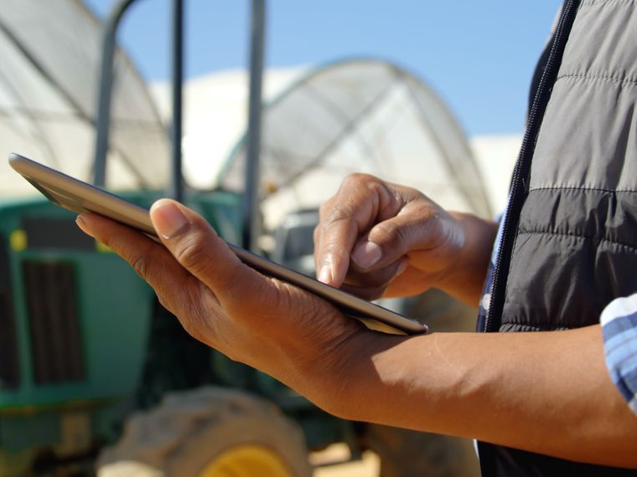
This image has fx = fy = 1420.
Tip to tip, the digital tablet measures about 23.0 centimeters.
